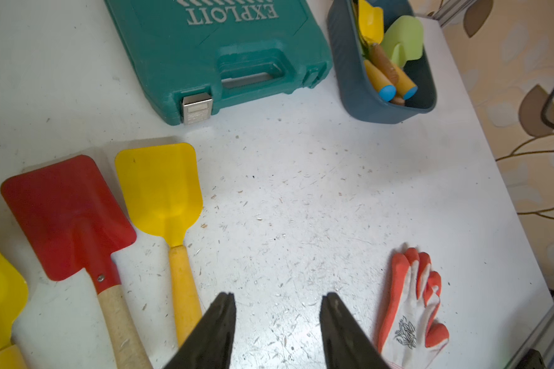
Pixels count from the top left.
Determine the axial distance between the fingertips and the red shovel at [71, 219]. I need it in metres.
0.094 metres
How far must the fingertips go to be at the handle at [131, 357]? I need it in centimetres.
15.5 centimetres
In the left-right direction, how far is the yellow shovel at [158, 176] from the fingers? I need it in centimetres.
Left 12.6 centimetres
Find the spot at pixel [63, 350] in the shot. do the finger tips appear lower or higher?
Higher
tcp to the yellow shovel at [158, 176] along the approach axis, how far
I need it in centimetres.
13.6 centimetres
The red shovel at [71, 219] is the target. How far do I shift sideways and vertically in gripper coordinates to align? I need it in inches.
Left 7.4 inches and down 0.9 inches
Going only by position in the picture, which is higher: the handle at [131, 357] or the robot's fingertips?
The robot's fingertips
